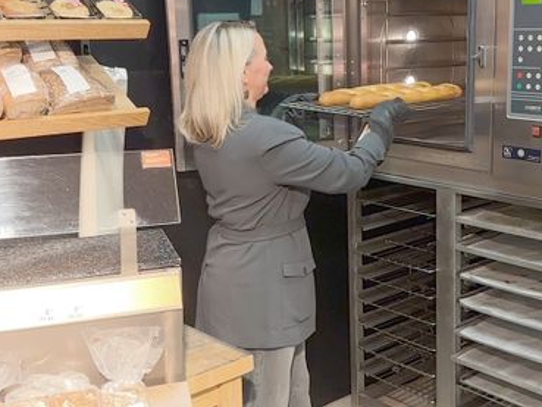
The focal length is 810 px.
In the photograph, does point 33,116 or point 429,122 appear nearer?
point 33,116

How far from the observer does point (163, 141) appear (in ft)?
9.21

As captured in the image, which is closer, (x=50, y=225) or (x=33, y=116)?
(x=50, y=225)

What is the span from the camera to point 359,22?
297 centimetres

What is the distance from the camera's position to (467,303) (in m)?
2.82

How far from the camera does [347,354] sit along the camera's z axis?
11.8 feet

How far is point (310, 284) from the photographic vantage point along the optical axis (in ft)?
8.20

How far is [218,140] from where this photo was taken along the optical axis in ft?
7.52

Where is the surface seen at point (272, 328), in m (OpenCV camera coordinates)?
(0.01, 0.37, 2.43)

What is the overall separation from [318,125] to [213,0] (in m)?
0.62

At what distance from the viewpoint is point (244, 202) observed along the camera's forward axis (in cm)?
235

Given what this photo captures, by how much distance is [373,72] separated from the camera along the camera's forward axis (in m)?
3.00

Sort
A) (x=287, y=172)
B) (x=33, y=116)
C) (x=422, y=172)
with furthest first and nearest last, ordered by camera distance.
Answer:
(x=422, y=172), (x=287, y=172), (x=33, y=116)

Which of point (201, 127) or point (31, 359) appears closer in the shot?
point (31, 359)

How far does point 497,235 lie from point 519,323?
337 millimetres

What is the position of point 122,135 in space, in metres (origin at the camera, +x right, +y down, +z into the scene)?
(-0.44, -0.20, 2.45)

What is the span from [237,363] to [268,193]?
62cm

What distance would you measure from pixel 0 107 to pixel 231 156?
0.64 m

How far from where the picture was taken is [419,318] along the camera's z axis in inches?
129

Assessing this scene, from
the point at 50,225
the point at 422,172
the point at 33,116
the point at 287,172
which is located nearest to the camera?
the point at 50,225

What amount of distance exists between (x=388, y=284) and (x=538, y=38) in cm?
126

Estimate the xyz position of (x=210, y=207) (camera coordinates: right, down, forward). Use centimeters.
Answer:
(-18, 1, 247)

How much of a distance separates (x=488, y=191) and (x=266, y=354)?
2.97 feet
